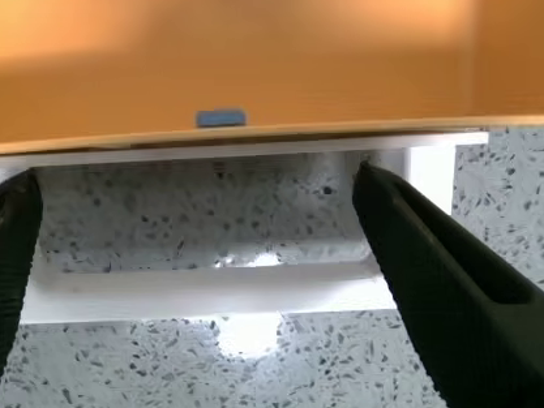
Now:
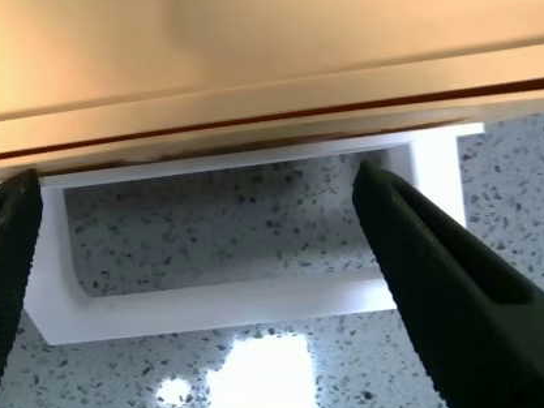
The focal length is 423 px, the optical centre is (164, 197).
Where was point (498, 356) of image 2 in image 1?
on the gripper
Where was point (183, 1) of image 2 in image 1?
out of view
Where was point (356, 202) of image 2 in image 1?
on the gripper
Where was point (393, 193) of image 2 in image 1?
on the gripper
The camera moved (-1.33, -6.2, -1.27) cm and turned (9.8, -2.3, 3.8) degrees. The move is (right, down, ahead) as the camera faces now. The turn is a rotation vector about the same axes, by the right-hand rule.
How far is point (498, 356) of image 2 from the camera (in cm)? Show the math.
Match in image 1: it moves with the camera, so can't triangulate
Depth ≈ 6.7 cm
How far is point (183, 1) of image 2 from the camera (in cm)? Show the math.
Match in image 1: out of view, so can't triangulate
Depth ≈ 10.8 cm
